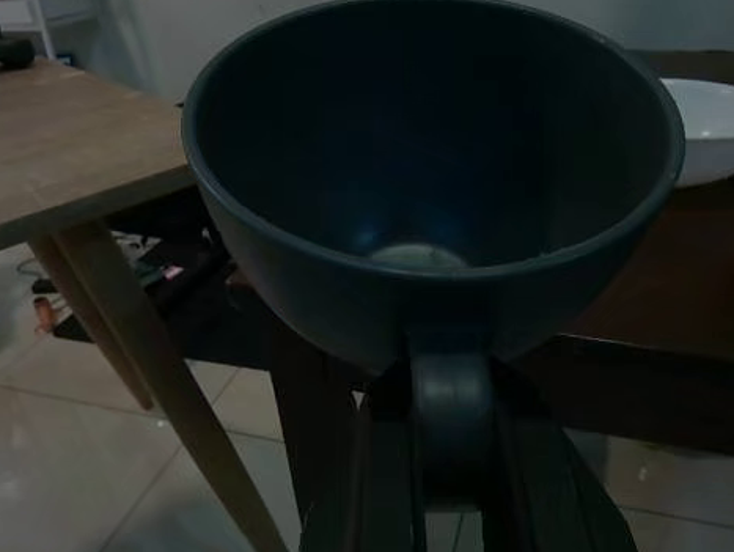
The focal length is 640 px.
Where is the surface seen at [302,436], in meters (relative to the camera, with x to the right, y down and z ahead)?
(-0.044, 0.109, 0.431)

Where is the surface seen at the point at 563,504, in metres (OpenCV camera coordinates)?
(0.023, 0.026, 0.073)

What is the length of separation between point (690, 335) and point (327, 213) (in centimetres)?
21.1

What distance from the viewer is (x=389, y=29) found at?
0.15 m

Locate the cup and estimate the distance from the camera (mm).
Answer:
(433, 164), 170 mm

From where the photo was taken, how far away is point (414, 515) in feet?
0.23

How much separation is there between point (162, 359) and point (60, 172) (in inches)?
8.80

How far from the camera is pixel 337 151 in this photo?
0.528 ft

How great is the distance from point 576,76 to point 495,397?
0.269 feet

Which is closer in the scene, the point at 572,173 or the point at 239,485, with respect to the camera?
the point at 572,173

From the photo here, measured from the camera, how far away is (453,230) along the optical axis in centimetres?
17.6

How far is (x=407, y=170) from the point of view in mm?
170

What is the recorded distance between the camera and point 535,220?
0.16 metres

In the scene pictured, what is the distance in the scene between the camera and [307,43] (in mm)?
141

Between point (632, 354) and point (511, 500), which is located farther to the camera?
point (632, 354)

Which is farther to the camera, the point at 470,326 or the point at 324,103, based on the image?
the point at 324,103

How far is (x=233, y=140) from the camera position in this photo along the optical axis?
128 mm

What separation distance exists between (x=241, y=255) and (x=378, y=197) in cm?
7.3
